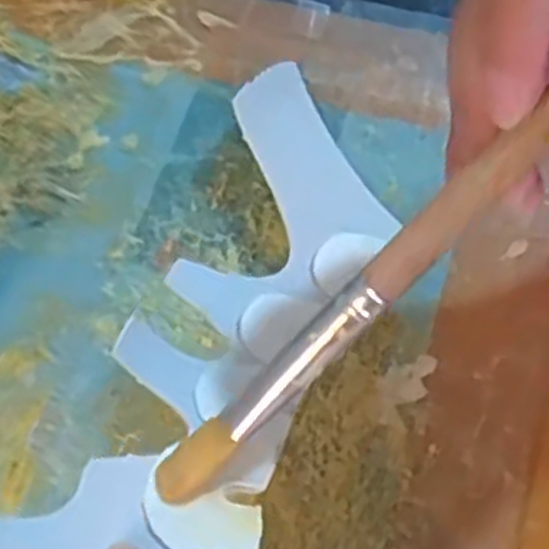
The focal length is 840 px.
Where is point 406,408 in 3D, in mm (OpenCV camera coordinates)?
(46, 47, 302)

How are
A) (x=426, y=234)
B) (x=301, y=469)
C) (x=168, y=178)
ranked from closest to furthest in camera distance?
(x=426, y=234) → (x=301, y=469) → (x=168, y=178)

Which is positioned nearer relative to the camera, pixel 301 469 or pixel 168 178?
pixel 301 469

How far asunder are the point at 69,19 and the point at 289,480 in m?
0.207

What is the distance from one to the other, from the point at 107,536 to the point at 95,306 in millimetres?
134

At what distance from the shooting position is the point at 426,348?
0.306 meters

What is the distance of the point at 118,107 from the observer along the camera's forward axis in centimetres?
33.1

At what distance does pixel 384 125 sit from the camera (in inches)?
12.99

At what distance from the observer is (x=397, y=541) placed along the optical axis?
0.289 meters

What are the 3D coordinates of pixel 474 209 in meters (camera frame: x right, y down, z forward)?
(0.042, -0.014, 0.180)

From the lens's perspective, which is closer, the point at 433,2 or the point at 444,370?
the point at 444,370

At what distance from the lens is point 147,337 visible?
0.223 meters

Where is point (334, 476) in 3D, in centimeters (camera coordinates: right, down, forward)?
(2.0, 6.9, 29.5)

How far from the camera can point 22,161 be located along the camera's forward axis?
32.5cm

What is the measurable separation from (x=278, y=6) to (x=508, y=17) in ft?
0.624

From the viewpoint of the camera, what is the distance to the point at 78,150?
0.326 m

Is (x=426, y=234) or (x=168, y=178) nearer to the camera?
(x=426, y=234)

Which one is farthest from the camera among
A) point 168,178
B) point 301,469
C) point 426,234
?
point 168,178

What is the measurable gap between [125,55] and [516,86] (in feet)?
0.667

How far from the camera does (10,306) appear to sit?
31.3 centimetres

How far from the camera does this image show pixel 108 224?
12.57 inches

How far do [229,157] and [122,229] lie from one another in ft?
0.165

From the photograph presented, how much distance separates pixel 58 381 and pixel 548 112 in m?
0.201
